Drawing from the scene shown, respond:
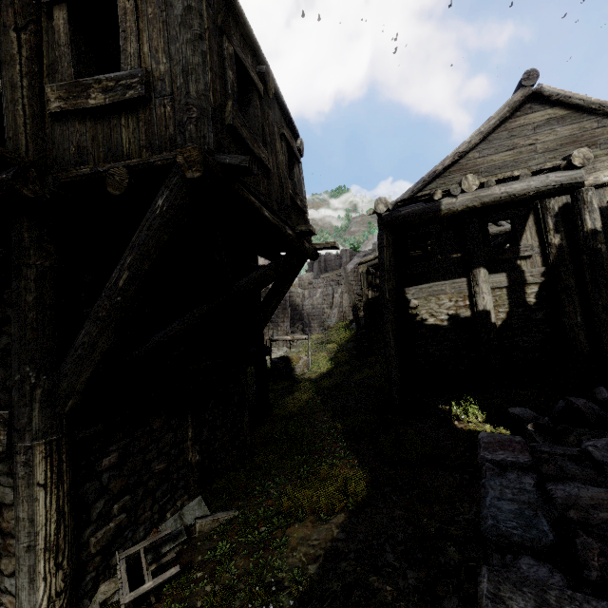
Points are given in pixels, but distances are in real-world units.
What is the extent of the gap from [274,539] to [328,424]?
381cm

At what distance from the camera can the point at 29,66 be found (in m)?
3.57

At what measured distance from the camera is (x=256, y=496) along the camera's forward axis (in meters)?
5.60

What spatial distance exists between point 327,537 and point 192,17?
658 centimetres

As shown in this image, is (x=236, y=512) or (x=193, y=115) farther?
(x=236, y=512)

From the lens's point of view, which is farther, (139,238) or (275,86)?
(275,86)

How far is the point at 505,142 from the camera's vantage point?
9344 millimetres

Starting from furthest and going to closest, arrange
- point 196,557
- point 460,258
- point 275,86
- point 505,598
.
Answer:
point 460,258, point 275,86, point 196,557, point 505,598

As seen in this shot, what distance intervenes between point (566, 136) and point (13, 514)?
46.5 ft

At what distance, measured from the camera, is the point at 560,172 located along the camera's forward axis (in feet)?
23.5

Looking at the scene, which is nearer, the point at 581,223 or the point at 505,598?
the point at 505,598

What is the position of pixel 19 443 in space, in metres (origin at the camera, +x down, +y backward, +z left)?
(1.51, -3.30, 3.09)

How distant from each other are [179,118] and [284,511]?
18.8 feet

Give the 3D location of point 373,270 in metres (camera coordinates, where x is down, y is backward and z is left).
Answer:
(-2.65, -23.84, -5.48)

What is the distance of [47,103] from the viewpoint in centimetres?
356

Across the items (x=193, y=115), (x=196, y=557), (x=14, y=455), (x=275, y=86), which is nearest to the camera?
(x=193, y=115)

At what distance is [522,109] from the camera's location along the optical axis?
912 centimetres

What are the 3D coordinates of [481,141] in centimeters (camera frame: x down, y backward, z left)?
(-509, -949, -553)

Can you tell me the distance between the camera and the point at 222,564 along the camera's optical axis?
4062 mm

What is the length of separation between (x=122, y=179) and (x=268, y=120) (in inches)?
122

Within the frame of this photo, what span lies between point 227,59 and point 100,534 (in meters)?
6.22

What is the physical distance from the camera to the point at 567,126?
8.84 m

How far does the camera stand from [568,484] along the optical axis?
3.12 meters
